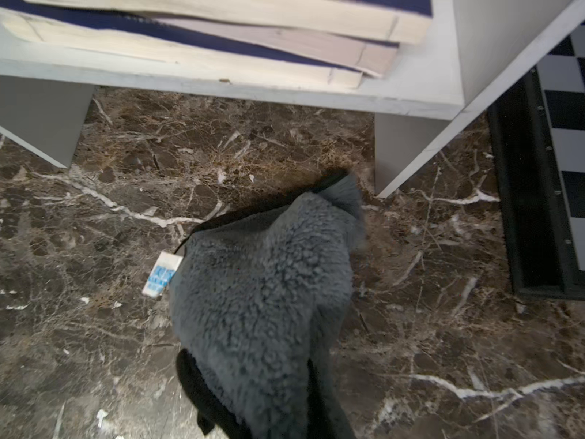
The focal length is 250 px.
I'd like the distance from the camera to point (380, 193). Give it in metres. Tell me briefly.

Estimated at 0.243 meters.

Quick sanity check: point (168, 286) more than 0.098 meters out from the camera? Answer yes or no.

yes

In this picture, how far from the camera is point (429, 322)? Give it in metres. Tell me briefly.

Somewhere near 0.223 meters.

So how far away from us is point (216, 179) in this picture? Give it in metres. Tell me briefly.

I'd estimate 0.244 meters.

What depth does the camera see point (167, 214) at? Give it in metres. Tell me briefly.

About 0.231 meters from the camera.

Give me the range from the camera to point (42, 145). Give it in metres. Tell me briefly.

The depth is 0.203 meters.

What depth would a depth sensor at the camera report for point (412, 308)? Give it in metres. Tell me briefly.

It's roughly 0.226 meters from the lens.

